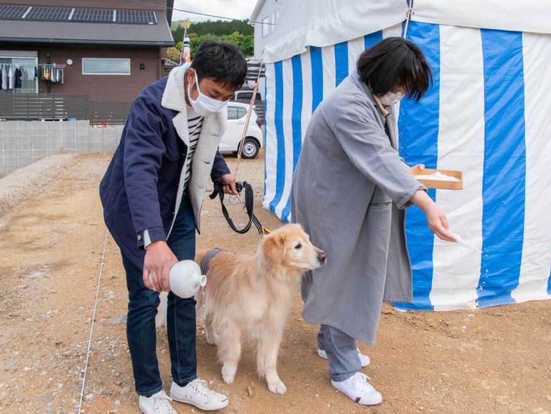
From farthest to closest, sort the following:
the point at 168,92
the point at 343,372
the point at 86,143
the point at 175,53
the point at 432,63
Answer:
the point at 175,53, the point at 86,143, the point at 432,63, the point at 343,372, the point at 168,92

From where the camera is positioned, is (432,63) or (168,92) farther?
(432,63)

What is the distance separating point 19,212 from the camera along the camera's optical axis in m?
7.46

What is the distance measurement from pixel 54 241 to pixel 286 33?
396 cm

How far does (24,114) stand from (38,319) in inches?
482

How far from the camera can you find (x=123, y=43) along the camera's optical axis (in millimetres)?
17529

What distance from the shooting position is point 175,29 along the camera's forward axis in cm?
5383

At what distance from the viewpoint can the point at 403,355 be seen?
3.27 m

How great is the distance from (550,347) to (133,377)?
114 inches

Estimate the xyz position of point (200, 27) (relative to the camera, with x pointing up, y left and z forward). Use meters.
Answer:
(25.19, 10.53, 66.93)

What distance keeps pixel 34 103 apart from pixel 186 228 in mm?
13600

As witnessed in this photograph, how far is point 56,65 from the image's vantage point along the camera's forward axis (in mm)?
17874

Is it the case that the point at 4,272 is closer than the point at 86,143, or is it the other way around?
the point at 4,272

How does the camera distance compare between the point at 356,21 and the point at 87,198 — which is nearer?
the point at 356,21

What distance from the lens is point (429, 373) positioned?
3.05 metres

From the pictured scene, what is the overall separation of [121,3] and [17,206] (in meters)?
16.1

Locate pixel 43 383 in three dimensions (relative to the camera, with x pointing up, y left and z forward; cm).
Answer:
(-104, 137, 282)

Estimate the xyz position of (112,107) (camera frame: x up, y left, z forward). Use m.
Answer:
(3.09, 5.10, 14.93)

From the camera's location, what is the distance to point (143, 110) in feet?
6.88

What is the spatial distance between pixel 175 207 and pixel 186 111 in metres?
0.47

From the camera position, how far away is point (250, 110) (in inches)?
345

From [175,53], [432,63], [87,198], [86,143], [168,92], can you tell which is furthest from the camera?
[175,53]

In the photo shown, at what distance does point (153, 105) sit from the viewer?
83.2 inches
